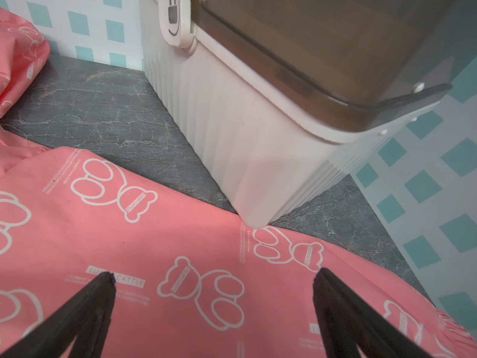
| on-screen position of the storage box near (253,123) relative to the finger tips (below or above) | above |
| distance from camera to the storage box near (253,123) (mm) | 154 |
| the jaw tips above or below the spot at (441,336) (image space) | above |
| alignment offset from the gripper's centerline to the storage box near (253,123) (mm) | right by 31 / up by 53 |
